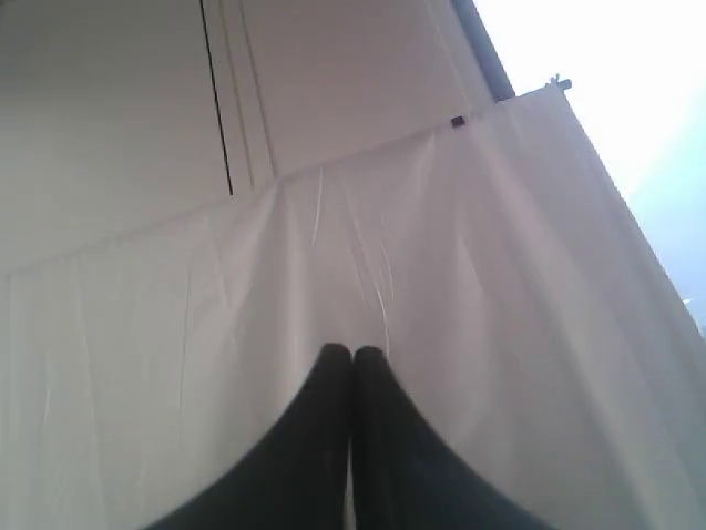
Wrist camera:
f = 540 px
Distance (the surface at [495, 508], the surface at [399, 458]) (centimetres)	1.5
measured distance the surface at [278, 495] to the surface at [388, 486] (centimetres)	1.4
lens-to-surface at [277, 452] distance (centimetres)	7.6
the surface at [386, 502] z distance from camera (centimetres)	6.6
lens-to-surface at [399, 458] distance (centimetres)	7.6
